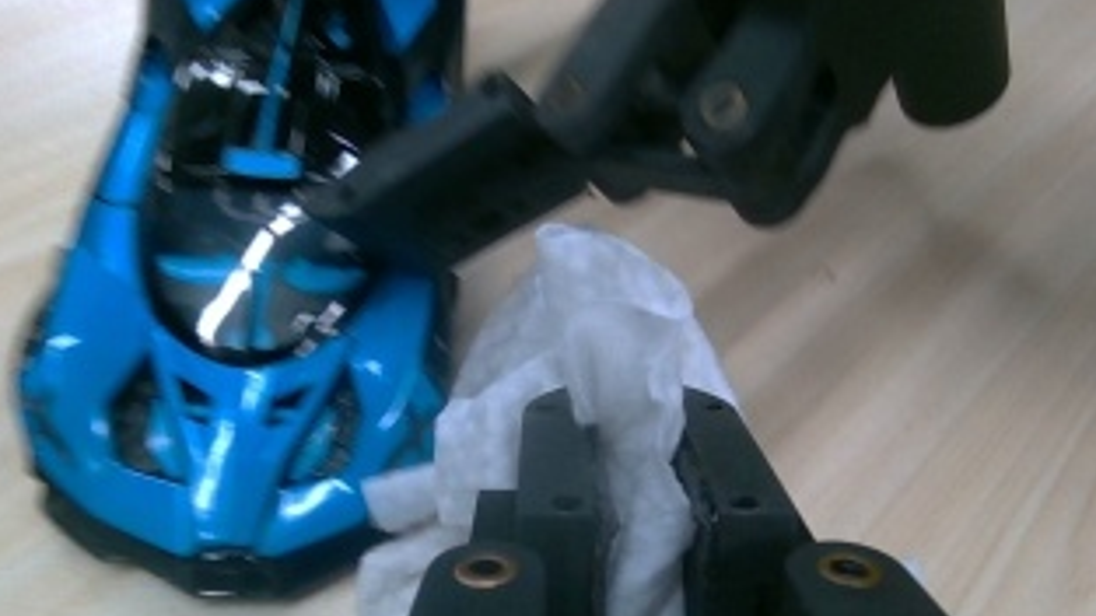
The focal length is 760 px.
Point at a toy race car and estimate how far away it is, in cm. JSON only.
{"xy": [232, 369], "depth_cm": 12.3}
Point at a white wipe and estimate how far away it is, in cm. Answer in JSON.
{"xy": [593, 334], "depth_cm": 8.7}
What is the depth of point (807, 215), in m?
0.187
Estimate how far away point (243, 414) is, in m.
0.121
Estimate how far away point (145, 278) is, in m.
0.127
